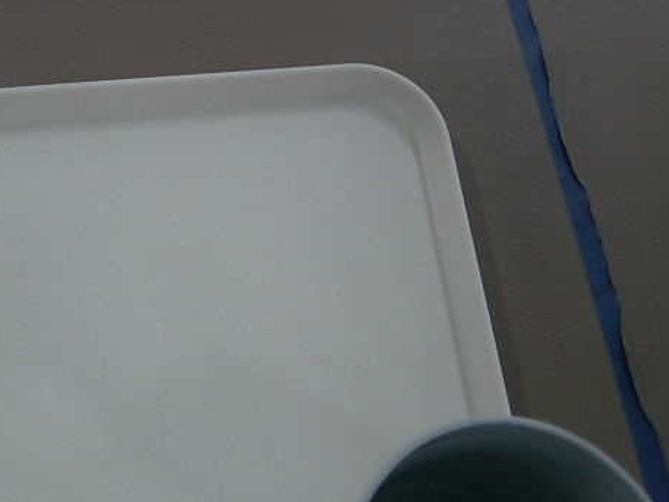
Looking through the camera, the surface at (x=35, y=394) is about 22.7 cm away.
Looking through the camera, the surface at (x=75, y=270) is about 24.0 cm away.
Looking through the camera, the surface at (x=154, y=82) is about 25.8 cm away.
